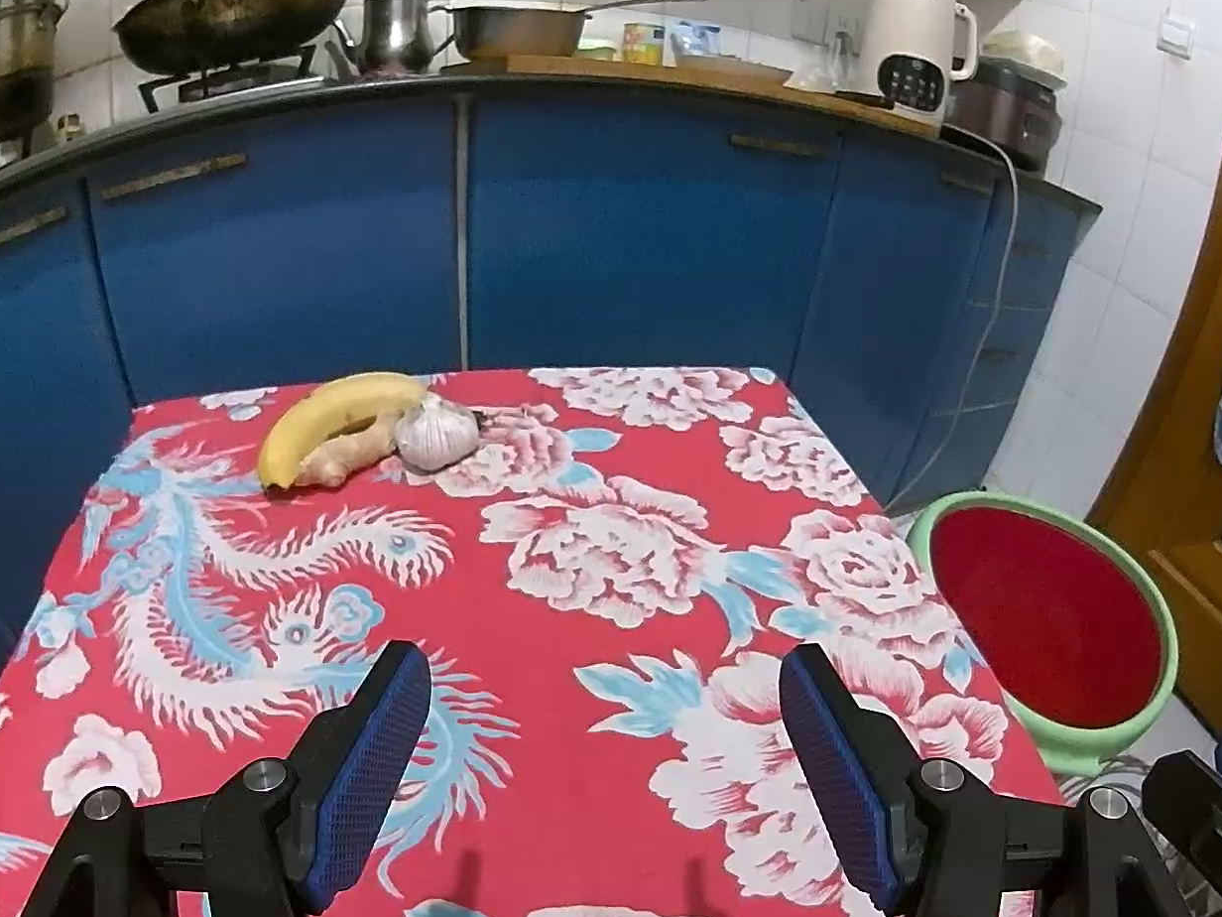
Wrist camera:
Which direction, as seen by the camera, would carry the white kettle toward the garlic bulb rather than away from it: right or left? Left.
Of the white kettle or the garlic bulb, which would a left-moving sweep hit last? The garlic bulb.
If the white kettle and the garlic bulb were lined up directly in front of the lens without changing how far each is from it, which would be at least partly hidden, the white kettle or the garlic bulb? The white kettle.
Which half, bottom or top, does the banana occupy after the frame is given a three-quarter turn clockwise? Bottom.
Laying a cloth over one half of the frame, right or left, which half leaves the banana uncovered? Right.
